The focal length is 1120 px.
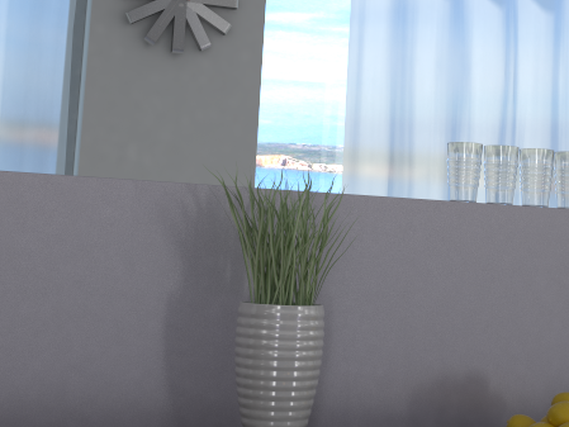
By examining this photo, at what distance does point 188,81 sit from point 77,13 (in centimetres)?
61

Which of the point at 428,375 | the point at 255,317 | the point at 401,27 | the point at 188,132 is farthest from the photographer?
the point at 401,27

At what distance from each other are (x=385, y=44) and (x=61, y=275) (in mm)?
3491

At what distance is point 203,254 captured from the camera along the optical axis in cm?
203

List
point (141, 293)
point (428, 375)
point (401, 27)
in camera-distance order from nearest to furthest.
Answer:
point (141, 293) < point (428, 375) < point (401, 27)

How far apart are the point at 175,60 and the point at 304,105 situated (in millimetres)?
737

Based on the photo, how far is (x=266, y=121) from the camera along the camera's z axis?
5.32 m

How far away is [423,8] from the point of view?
5.34 m

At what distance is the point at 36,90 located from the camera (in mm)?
4827

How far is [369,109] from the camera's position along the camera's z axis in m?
5.25

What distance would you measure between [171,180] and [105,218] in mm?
2938

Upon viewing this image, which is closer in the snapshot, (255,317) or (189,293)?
(255,317)

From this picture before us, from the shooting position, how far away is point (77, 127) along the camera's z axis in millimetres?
5019

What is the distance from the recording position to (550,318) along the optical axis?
2211mm

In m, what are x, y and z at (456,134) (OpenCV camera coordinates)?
(0.83, -0.38, 5.37)

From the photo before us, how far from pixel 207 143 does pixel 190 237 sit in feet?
9.71

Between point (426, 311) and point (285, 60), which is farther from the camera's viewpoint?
point (285, 60)

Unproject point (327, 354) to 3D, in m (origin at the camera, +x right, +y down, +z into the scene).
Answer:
(0.08, 0.26, 2.09)

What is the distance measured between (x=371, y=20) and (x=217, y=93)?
851 millimetres

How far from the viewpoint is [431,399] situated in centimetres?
214

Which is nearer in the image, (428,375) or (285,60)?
(428,375)

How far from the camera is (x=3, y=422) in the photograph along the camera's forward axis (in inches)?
76.5

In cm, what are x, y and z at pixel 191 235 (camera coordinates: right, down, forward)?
(-16, 4, 203)
